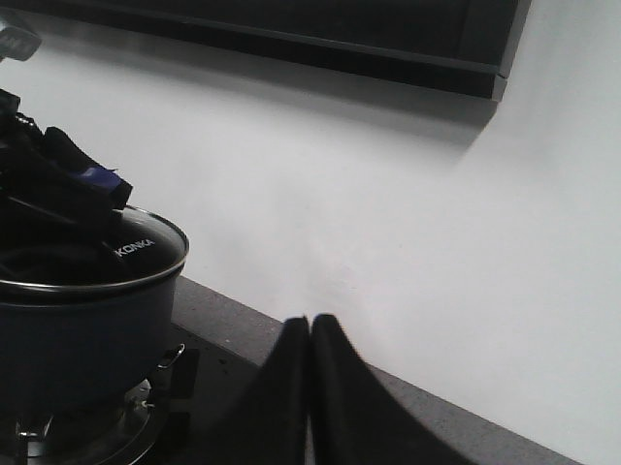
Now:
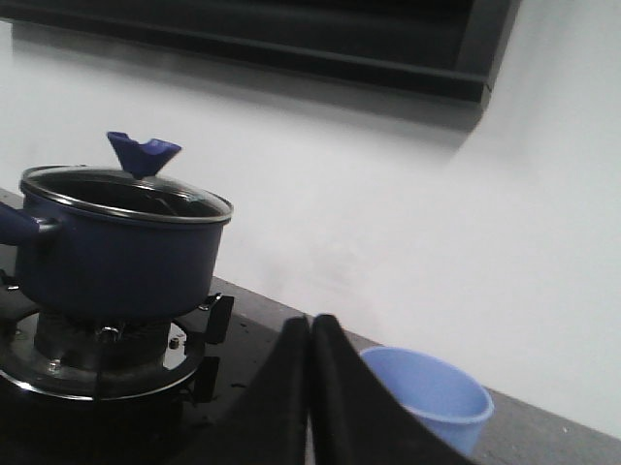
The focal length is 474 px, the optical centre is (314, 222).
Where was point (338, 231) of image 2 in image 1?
[331, 240]
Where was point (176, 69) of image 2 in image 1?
[143, 51]
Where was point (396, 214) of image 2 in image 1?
[396, 224]
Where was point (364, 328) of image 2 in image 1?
[363, 349]
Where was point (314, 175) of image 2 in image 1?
[302, 177]
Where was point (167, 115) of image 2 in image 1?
[138, 105]
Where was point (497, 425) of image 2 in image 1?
out of view
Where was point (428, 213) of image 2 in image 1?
[433, 224]
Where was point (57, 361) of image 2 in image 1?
out of view
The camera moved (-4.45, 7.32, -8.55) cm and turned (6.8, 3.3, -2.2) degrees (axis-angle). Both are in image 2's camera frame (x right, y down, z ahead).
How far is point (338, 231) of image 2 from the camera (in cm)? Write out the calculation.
In image 1: (331, 240)
Lens distortion: small
Without the rotation = (331, 240) rotated by (-6.8, -3.3, 2.2) degrees = (302, 297)
Disparity in y = 297 - 231 = 66 px
Pixels from centre = 297 - 222 = 75 px
Depth = (focal length * move down - pixels from centre * move ahead) / disparity = (474 * 7.32 - 75 * (-8.55)) / 66 = (3469.68 - (-641.25)) / 66 = 4110.93 / 66 = 62.3 cm
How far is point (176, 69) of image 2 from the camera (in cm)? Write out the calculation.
In image 1: (143, 51)
Lens distortion: small
Without the rotation = (143, 51) rotated by (-6.8, -3.3, 2.2) degrees = (124, 102)
Disparity in x = 124 - 176 = -52 px
Pixels from centre = 124 - 314 = -190 px
Depth = (focal length * move right - pixels from centre * move ahead) / disparity = (474 * (-4.45) - (-190) * (-8.55)) / (-52) = (-2109.3 - 1624.5) / (-52) = -3733.8 / (-52) = 71.8 cm
